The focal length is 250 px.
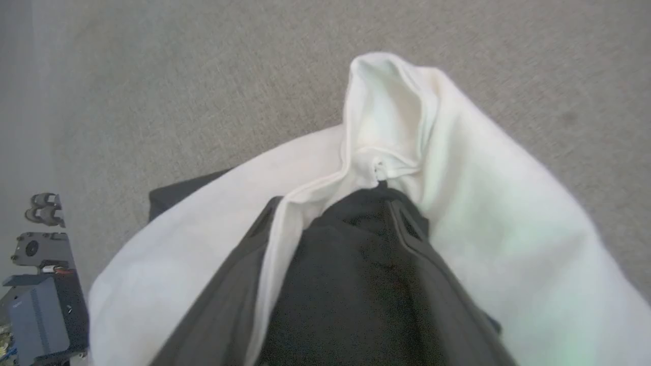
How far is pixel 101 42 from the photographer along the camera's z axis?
17.7cm

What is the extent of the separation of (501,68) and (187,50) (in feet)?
0.63

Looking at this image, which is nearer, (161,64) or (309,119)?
(309,119)

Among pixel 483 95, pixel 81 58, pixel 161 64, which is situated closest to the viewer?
pixel 483 95

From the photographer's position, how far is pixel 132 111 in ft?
0.52

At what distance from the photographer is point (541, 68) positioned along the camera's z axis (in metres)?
0.14

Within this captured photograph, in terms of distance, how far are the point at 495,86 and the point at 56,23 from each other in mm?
331

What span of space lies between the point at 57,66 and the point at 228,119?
170mm

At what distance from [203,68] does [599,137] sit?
226 mm

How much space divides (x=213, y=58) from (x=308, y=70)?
62mm

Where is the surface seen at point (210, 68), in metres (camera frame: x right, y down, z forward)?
(-0.071, -0.070, 0.153)

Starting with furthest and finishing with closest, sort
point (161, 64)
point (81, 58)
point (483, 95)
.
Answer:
point (81, 58) > point (161, 64) > point (483, 95)

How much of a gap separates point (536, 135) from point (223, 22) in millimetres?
198

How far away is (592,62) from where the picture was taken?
13.3 centimetres

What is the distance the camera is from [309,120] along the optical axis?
0.14 metres

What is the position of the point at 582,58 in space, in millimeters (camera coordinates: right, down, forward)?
(146, -70, 133)

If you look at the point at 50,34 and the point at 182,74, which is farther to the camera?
the point at 50,34

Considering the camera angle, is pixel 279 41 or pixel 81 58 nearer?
pixel 279 41

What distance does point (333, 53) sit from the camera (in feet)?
0.48

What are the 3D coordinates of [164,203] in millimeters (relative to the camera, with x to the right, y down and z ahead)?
(-85, 11, 132)

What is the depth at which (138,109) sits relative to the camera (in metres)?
0.16

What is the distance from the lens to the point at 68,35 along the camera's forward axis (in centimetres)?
18.6

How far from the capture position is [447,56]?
14.3cm
